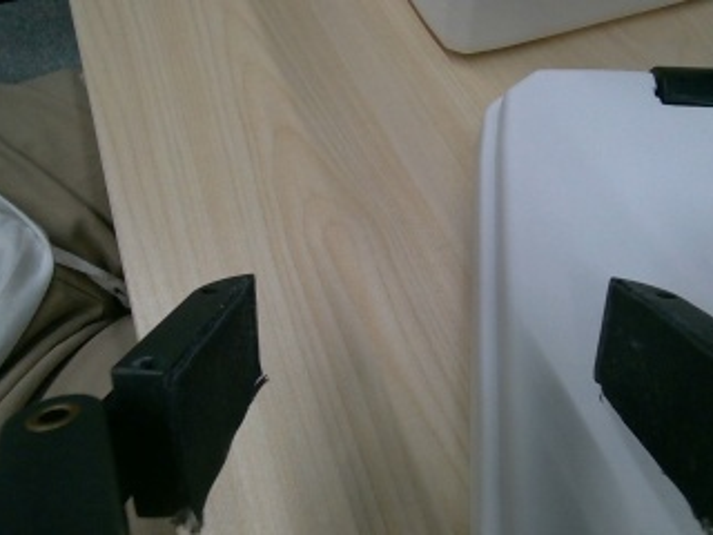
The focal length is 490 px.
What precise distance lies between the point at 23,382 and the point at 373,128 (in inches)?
7.88

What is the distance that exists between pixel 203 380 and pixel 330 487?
7.7 cm

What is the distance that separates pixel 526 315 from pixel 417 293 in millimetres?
43

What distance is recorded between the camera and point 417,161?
185 millimetres

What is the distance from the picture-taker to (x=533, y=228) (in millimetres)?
137

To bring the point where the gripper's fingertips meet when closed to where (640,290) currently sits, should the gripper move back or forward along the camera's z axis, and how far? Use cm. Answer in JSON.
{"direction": "back", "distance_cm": 2.6}

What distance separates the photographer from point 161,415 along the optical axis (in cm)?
6.4

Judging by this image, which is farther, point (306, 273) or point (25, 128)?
point (25, 128)

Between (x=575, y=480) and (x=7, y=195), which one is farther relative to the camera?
(x=7, y=195)

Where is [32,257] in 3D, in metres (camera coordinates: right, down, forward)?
(-0.170, -0.005, 0.261)

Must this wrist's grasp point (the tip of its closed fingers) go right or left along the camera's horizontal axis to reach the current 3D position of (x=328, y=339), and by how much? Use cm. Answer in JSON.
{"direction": "left", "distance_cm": 2.3}

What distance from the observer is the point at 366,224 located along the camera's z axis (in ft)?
0.569

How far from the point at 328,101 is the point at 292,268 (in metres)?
0.080

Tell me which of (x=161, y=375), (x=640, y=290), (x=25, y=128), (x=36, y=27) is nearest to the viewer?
(x=161, y=375)

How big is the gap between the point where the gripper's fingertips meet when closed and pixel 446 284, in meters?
0.051

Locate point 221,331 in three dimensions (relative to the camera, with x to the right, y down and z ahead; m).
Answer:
(-0.021, 0.010, 0.079)

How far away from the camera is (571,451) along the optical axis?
108mm

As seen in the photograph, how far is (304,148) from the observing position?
0.192 metres

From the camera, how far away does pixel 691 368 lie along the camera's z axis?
0.234ft

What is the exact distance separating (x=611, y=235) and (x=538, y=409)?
55 mm

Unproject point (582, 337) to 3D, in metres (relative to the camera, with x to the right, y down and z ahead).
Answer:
(0.057, 0.018, 0.118)

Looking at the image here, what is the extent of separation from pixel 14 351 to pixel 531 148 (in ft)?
0.846

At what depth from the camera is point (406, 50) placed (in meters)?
0.216

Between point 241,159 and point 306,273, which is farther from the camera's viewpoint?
point 241,159

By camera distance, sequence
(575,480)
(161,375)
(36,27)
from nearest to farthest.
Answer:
1. (161,375)
2. (575,480)
3. (36,27)

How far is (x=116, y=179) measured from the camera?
191 millimetres

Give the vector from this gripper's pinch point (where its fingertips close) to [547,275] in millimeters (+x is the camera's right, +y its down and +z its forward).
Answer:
(37, -4, 17)
